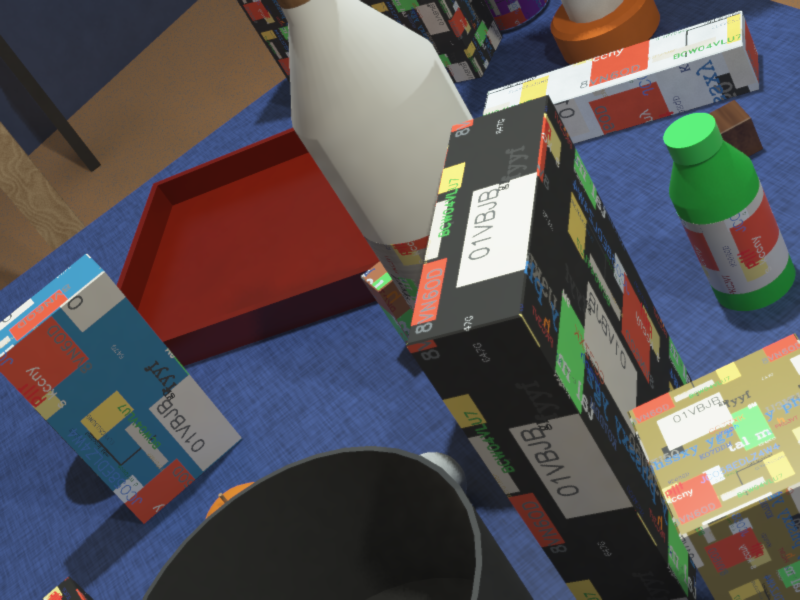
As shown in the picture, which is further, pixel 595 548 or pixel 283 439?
pixel 283 439

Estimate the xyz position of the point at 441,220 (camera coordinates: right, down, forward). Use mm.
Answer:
(19, -37, 612)

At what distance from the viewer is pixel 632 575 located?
64.3 centimetres

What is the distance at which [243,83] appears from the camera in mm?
3467

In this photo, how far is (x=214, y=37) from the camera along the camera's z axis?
3795mm

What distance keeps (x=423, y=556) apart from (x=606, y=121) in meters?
0.40

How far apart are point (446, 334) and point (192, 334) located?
1.656 ft

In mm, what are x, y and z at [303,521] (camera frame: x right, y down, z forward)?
(-53, 122, 726)

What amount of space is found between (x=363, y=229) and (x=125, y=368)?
22.3 cm

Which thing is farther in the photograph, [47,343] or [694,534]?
[47,343]

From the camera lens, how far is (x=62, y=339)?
845 millimetres

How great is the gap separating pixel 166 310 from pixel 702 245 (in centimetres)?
50.9

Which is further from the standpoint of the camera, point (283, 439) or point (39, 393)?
point (283, 439)

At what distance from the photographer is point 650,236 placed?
2.912ft

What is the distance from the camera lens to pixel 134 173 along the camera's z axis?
338.4 cm

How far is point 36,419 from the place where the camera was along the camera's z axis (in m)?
1.09

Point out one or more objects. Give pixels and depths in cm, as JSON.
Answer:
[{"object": "box", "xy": [112, 388], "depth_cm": 87.4}]

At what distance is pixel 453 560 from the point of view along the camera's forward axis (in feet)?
2.40
